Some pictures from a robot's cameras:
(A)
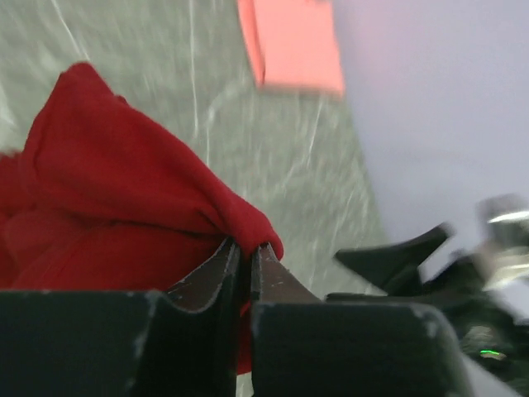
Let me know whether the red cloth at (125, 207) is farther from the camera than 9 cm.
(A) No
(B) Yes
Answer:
(B) Yes
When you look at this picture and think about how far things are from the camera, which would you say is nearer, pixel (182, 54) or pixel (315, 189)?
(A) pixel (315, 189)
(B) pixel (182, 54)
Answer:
(B) pixel (182, 54)
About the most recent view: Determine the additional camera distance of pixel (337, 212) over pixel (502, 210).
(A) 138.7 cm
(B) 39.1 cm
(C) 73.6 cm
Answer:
(B) 39.1 cm
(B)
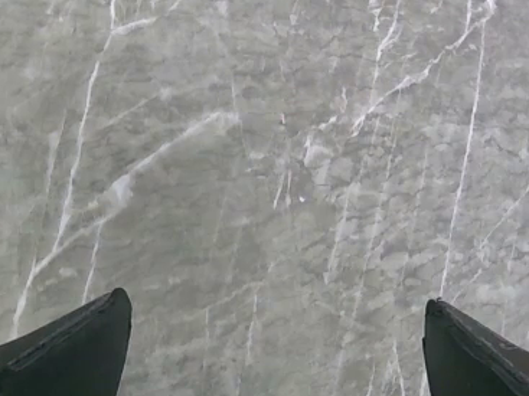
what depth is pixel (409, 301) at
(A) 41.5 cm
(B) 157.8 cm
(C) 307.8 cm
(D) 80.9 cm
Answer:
(A) 41.5 cm
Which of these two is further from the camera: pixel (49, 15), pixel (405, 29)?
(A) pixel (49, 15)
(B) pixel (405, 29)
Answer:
(B) pixel (405, 29)
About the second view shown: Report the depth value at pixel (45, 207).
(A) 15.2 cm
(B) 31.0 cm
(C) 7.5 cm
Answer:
(B) 31.0 cm
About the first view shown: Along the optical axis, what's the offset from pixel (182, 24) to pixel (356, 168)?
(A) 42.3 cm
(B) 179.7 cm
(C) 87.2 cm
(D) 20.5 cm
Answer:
(D) 20.5 cm
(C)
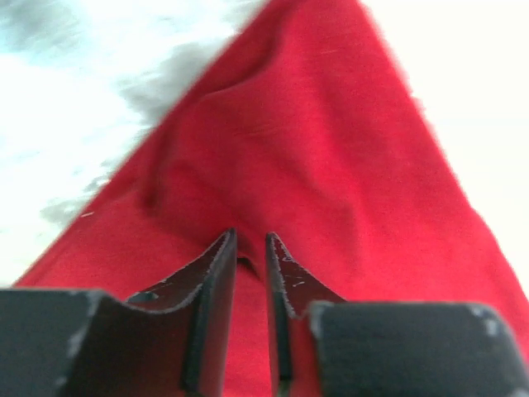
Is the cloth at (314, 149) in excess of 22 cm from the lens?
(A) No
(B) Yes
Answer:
(A) No
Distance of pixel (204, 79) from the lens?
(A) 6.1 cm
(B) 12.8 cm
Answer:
(B) 12.8 cm
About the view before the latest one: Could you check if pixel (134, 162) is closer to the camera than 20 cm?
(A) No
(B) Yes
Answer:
(A) No
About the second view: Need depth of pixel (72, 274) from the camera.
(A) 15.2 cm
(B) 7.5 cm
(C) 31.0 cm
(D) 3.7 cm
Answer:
(C) 31.0 cm
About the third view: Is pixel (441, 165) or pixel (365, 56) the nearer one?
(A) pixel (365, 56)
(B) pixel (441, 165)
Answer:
(A) pixel (365, 56)
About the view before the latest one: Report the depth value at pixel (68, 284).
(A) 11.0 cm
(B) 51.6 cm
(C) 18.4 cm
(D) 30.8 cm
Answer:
(D) 30.8 cm
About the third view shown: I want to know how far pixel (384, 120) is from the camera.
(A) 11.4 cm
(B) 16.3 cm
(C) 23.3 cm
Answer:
(B) 16.3 cm
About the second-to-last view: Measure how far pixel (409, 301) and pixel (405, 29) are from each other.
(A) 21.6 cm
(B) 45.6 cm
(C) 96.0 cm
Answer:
(A) 21.6 cm
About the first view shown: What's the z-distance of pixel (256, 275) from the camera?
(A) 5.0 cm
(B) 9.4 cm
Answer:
(B) 9.4 cm
